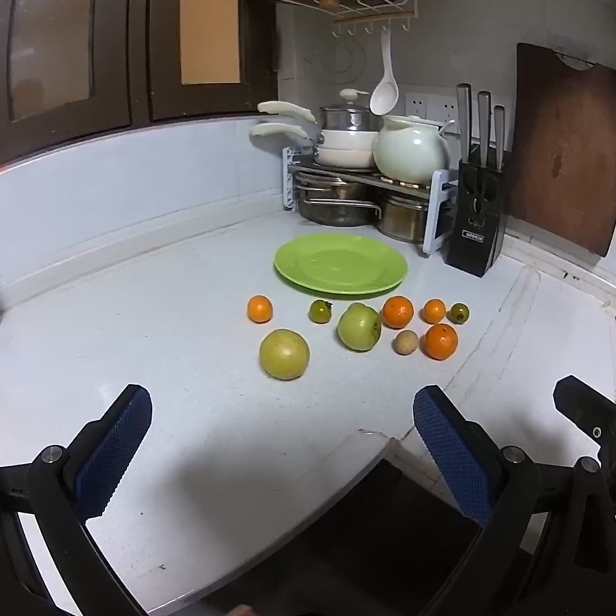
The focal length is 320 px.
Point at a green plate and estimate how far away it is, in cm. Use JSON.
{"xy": [321, 262], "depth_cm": 53.7}
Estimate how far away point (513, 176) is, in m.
0.49
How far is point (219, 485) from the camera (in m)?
0.22
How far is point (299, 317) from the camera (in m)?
0.41
